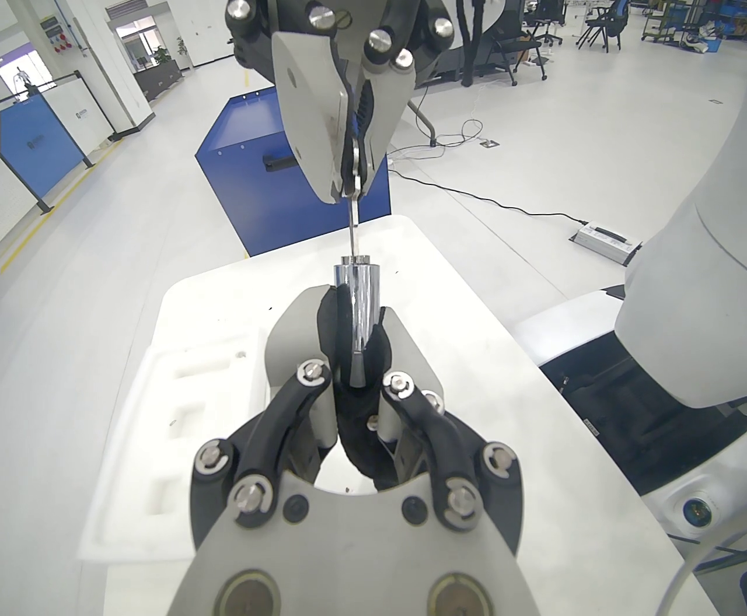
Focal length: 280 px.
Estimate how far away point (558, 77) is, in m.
3.069
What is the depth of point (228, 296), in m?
0.583
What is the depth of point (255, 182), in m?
0.620
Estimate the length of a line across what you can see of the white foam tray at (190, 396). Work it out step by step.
Real span ≈ 29.1 cm
Opposite edges: (131, 562), (221, 340)
Span in pixels = √((221 − 131)² + (562 − 340)²) = 240 px
